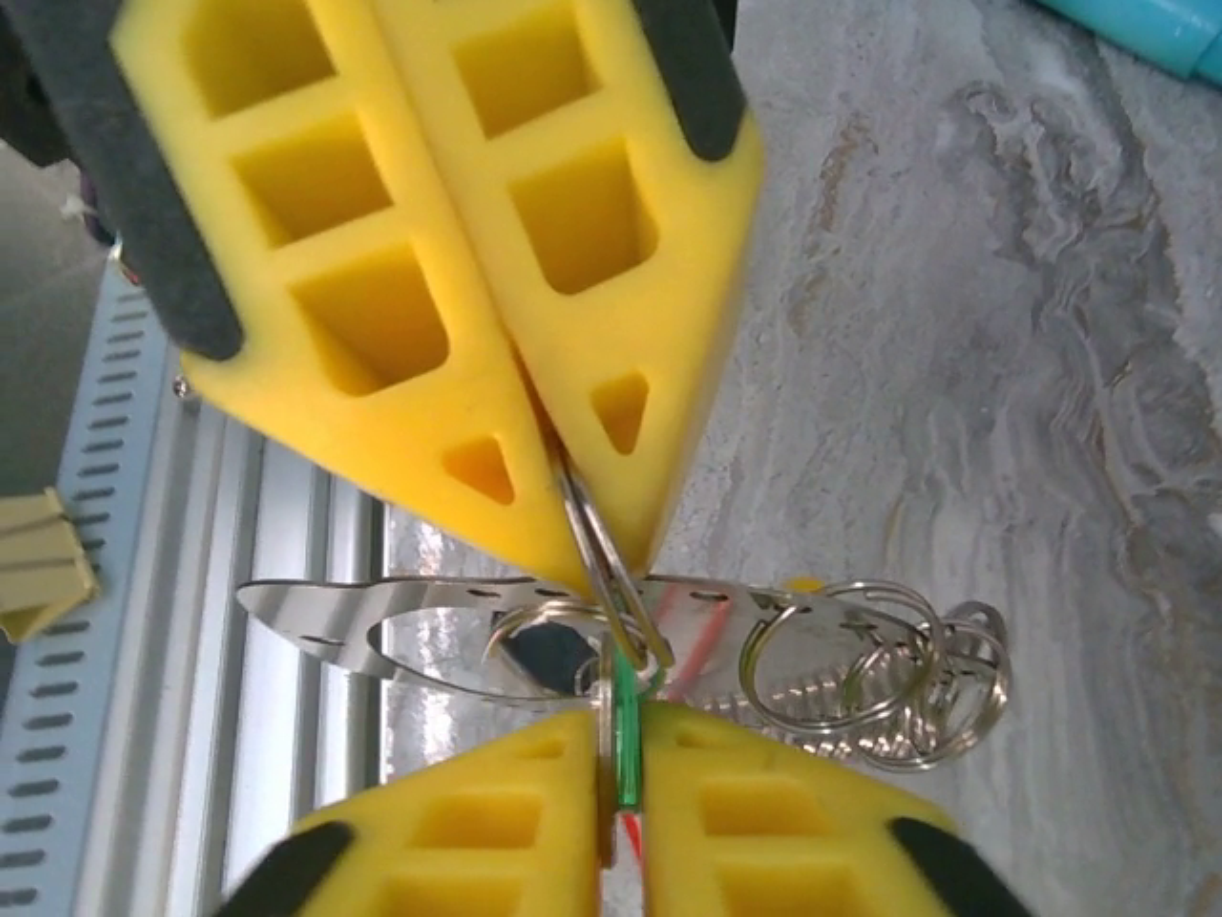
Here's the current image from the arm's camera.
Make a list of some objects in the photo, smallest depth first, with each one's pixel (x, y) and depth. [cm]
1. aluminum profile rail: [157, 738]; 25.6 cm
2. silver metal plate: [56, 713]; 26.3 cm
3. beige plastic part: [46, 574]; 27.1 cm

